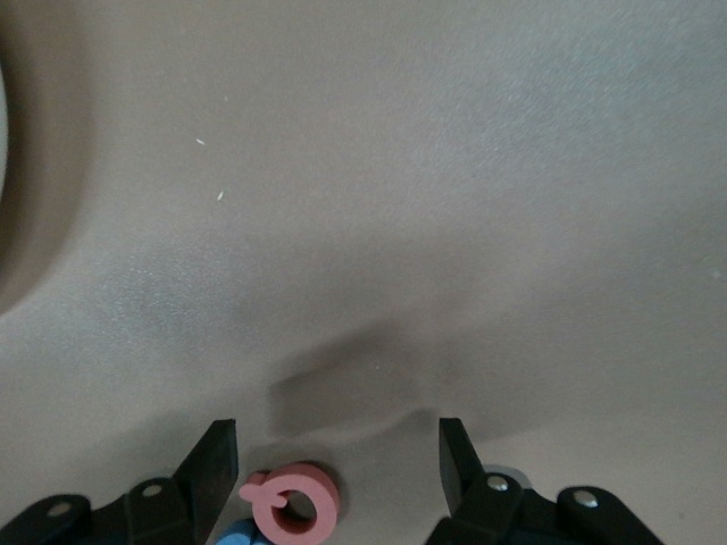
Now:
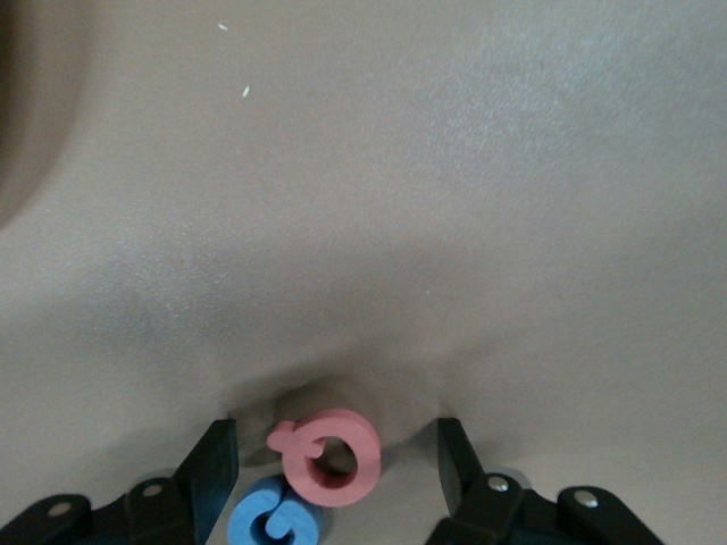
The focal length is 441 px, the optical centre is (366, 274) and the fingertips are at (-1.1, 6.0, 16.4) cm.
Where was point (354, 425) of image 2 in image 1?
[313, 481]
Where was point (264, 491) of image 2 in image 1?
[237, 534]
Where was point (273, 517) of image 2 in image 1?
out of view
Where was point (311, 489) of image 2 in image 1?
[277, 534]
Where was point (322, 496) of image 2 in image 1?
[286, 540]
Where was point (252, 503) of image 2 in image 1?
[227, 544]
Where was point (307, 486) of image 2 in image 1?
[273, 531]
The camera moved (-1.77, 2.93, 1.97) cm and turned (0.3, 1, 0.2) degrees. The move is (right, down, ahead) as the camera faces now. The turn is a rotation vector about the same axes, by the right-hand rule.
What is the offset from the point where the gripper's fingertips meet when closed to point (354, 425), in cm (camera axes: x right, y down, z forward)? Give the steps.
In image 1: (313, 481)
Lens distortion: small
Corrected for the turn = (313, 481) rotated by (-0.3, -1, -0.2) degrees = (306, 484)
Parallax in y = 484 - 425 = 59 px
Pixels from centre = 484 - 274 = 210 px
Depth = (focal length * move down - pixels from centre * move ahead) / parallax = (441 * 2.93 - 210 * 1.97) / 59 = (1292.13 - 413.7) / 59 = 878.43 / 59 = 14.9 cm
Right of the camera = (x - centre x) * depth / focal length = (354 - 366) * 14.9 / 441 = -0.4 cm
Down from the camera = (y - centre y) * depth / focal length = (425 - 274) * 14.9 / 441 = 5.1 cm
From the fingertips = (right, down, depth) - fingertips = (-0.4, 5.1, 14.9) - (-1.1, 6.0, 16.4) = (0.7, -0.9, -1.5) cm
Between the fingers? maybe
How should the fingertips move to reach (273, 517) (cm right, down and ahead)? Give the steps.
In image 1: out of view, so can't triangulate
Estimated depth ≈ 14.8 cm
Right of the camera = (x - centre x) * depth / focal length = (273 - 366) * 14.8 / 441 = -3.1 cm
Down from the camera = (y - centre y) * depth / focal length = (517 - 274) * 14.8 / 441 = 8.2 cm
From the fingertips = (right, down, depth) - fingertips = (-3.1, 8.2, 14.8) - (-1.1, 6.0, 16.4) = (-2.0, 2.2, -1.6) cm
Between the fingers? no
